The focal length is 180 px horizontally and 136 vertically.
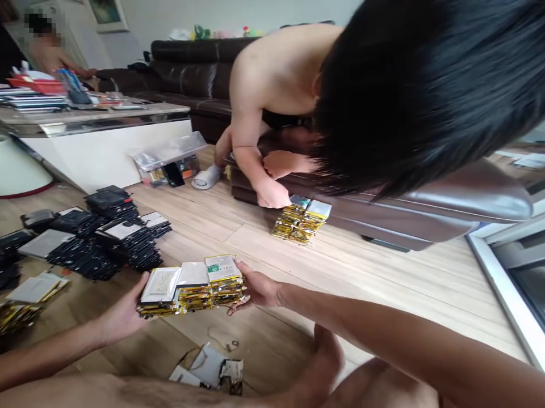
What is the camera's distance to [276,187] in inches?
18.06

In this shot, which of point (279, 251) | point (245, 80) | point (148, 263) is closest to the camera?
point (245, 80)

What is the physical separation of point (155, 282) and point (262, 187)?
366 millimetres

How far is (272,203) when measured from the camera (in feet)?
1.539

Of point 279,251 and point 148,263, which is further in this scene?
point 279,251

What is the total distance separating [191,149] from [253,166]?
0.541 m

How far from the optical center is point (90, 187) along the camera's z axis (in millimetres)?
627

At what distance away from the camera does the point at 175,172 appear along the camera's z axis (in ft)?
2.774

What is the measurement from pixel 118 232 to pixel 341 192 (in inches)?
18.39

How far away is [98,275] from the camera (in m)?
0.412

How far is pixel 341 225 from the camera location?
0.756m

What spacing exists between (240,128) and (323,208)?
0.400 m

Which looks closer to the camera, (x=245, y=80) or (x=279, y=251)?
(x=245, y=80)

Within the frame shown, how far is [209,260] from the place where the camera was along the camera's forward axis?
0.390 m

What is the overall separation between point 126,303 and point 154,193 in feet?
2.222

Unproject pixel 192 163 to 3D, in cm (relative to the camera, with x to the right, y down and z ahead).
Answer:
(-44.8, -30.2, 93.8)

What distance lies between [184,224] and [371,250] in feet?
2.362

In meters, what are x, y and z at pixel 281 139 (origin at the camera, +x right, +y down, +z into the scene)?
(0.031, -0.318, 0.671)

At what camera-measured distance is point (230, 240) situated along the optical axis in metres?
0.632

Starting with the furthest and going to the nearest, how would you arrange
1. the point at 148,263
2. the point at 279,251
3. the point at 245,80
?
1. the point at 279,251
2. the point at 148,263
3. the point at 245,80

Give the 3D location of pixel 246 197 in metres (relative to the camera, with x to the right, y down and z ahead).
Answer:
(-0.116, -0.038, 0.774)

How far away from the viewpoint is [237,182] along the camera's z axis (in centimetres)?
70.6
